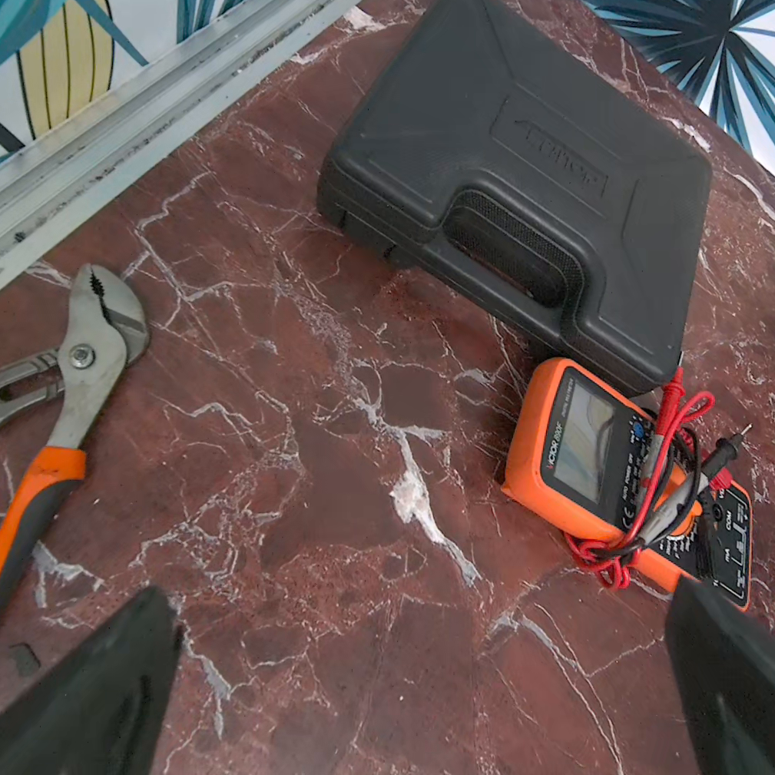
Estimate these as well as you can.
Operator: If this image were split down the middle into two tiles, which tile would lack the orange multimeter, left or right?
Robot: left
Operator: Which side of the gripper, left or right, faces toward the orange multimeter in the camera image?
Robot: right
